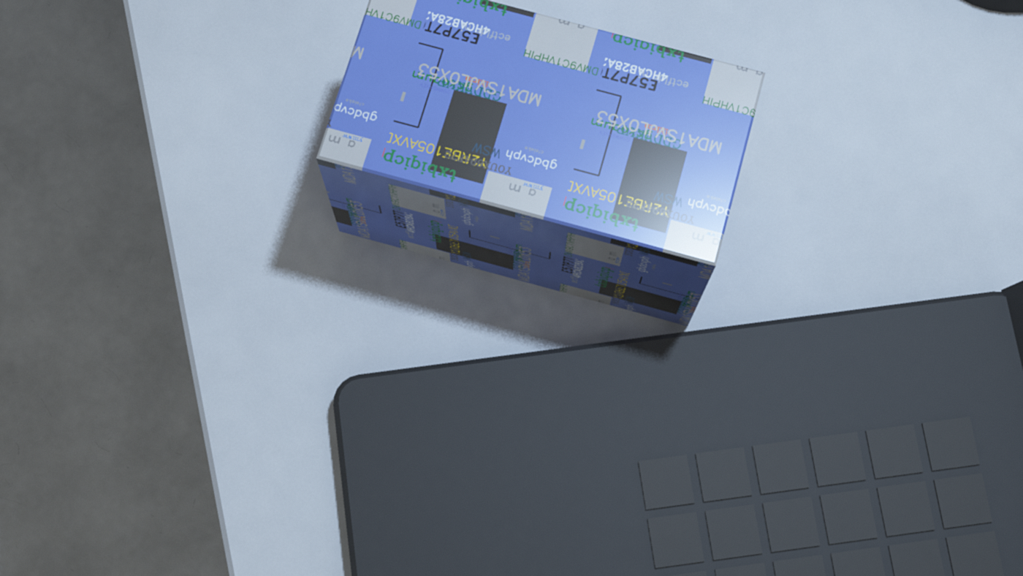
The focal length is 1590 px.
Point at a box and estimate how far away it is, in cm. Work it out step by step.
Position in the image: (539, 150)
Endpoints: (337, 97), (732, 200)
Span in the image = sqrt((732 - 337)^2 + (200 - 97)^2) = 408 px
Real span: about 12.5 cm
Depth = focal length * real span / span in the image = 1590 * 12.5 / 408 = 48.7 cm
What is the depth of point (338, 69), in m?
0.572
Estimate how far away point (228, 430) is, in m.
0.537
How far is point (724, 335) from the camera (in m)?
0.535
